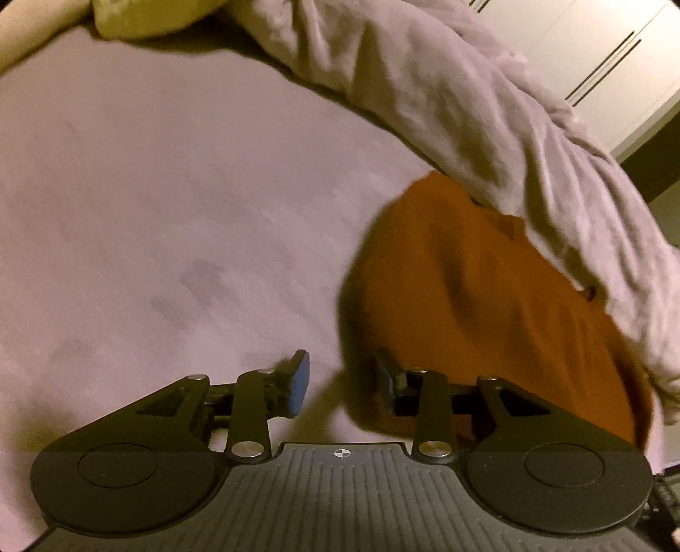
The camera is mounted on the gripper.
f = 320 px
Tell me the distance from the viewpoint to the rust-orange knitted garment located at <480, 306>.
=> 215 millimeters
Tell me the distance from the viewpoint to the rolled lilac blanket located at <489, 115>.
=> 287 millimeters
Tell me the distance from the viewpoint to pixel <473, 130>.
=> 295 millimeters
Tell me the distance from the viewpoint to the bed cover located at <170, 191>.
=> 179 millimeters
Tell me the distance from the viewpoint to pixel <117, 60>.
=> 211 millimeters
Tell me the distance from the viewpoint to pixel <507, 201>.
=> 321 millimeters
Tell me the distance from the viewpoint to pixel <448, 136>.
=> 309 millimeters
